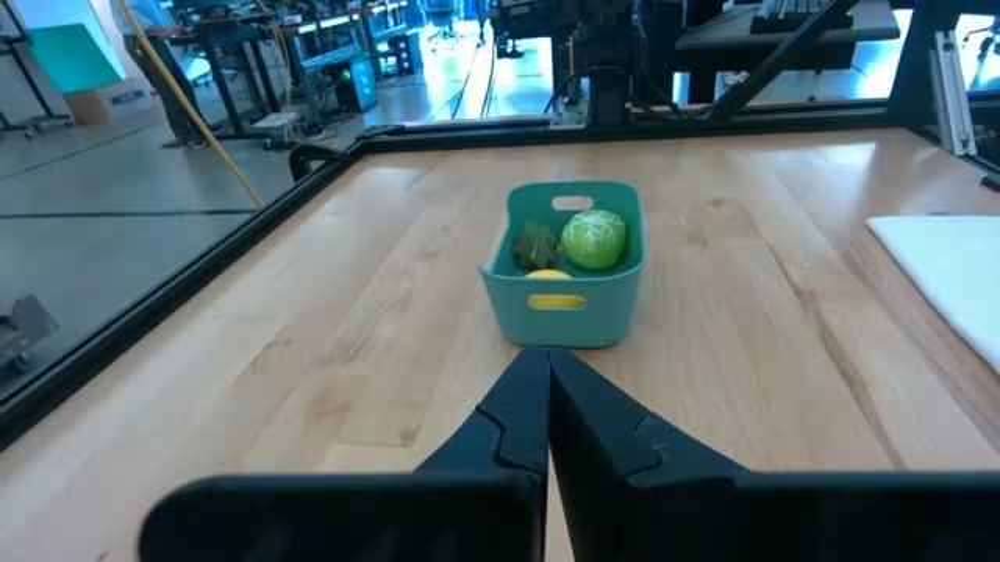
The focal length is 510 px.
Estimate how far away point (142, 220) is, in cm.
295.6
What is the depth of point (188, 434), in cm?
29.8
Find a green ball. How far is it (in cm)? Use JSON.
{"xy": [596, 233], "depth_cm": 38.4}
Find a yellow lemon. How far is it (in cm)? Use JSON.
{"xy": [539, 302], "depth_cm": 31.2}
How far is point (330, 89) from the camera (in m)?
4.29
